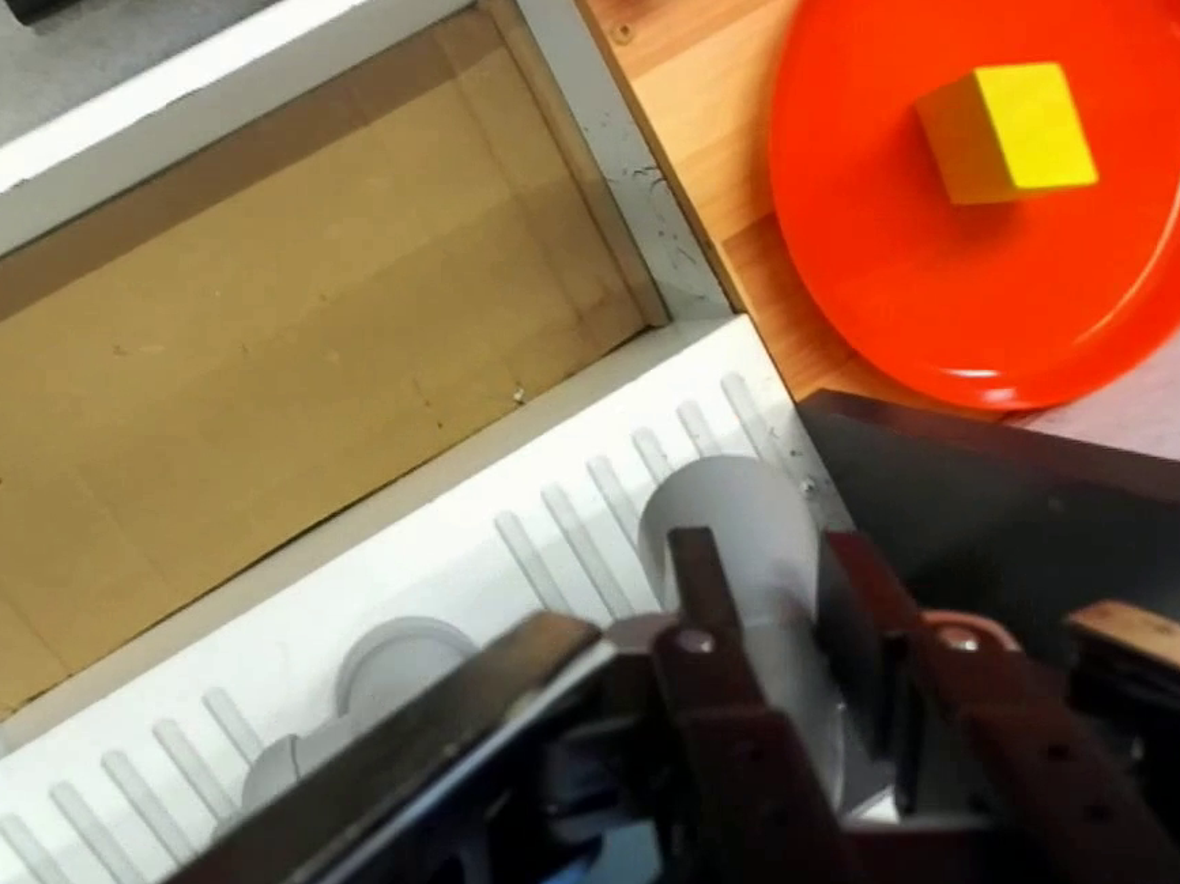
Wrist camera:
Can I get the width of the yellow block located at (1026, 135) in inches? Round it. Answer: Maybe 2 in.
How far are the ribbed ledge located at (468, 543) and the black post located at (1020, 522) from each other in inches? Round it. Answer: Approximately 7 in.
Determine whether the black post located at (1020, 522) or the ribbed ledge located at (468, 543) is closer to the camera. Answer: It looks like the black post is nearer.
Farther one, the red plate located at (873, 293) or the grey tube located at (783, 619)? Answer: Probably the red plate.
